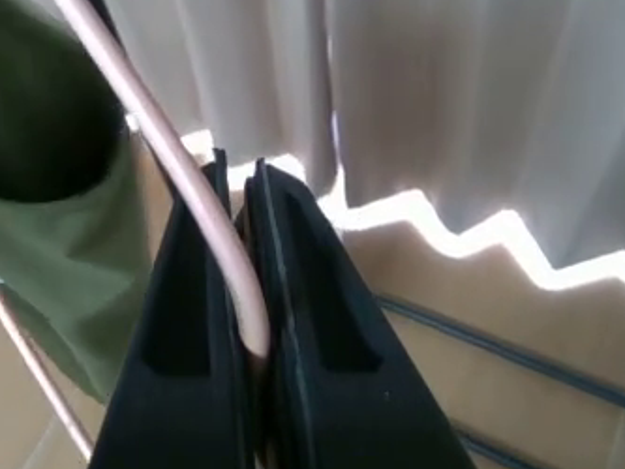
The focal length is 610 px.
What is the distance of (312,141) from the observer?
3.771 ft

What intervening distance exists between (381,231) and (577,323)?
0.348m

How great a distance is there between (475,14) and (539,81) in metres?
0.147

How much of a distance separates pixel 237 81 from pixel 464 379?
0.628 metres

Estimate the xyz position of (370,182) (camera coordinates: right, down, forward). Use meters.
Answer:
(0.103, -0.099, 1.199)

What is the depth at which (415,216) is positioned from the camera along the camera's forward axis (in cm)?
121.1

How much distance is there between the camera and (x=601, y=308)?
111.5cm

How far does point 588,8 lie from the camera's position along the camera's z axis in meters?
0.786

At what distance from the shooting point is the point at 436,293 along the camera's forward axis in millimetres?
1143

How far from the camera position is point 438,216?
1.211 metres

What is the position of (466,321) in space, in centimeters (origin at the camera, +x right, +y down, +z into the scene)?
(25.3, 14.7, 111.8)

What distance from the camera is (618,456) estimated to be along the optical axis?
1.007m

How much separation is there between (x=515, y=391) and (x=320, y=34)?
642 millimetres

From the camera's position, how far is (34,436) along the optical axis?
3.587ft

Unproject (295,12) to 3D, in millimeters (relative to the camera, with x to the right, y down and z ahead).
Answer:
(-26, -324, 891)

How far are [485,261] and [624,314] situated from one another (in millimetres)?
220

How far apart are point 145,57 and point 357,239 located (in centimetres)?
51.8

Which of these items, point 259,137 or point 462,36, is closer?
point 462,36

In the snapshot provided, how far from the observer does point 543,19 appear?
0.815 m
